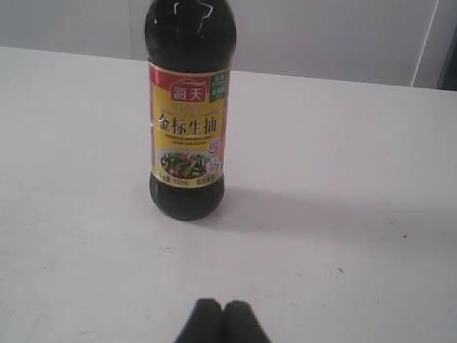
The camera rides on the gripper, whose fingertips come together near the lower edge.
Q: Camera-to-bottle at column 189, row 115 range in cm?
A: 34.0 cm.
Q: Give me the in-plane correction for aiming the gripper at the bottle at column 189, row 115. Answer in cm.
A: 2.0 cm left, 1.7 cm up.
